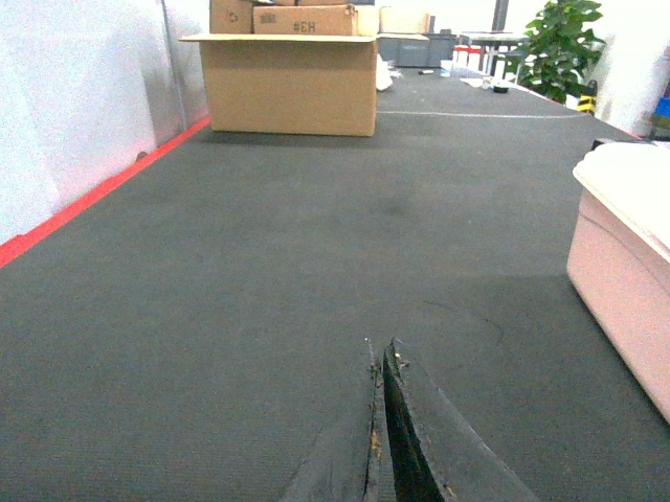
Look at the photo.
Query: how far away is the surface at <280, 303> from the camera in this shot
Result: 495 millimetres.
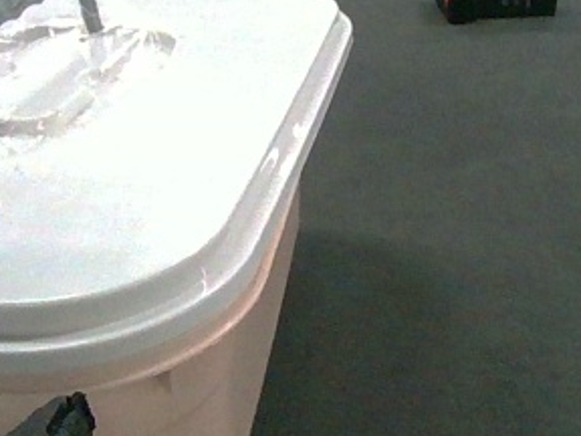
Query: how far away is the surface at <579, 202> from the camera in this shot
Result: 590 millimetres.
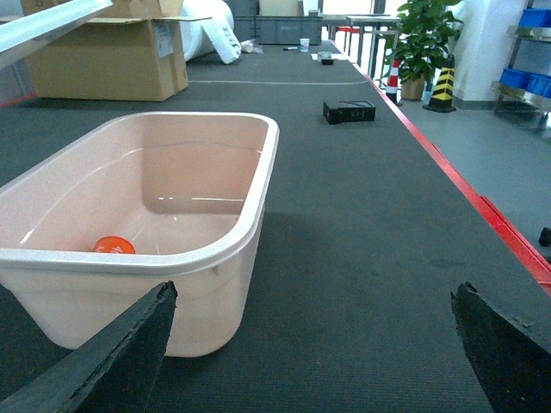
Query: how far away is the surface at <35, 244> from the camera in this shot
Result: 332 millimetres.
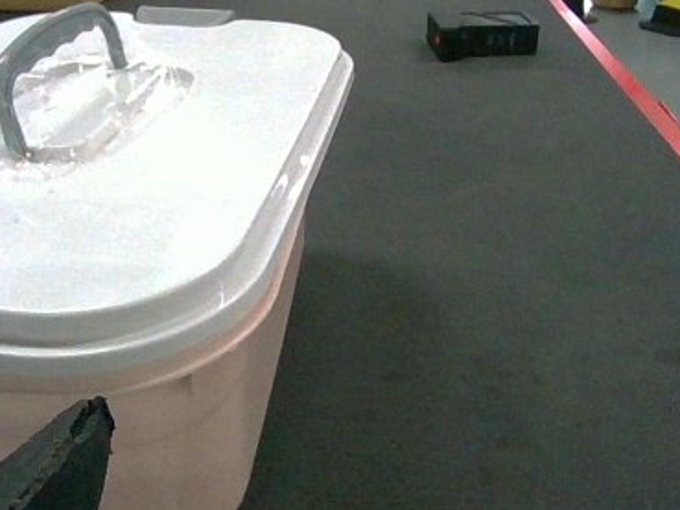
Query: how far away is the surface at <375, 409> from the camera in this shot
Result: 415 millimetres.
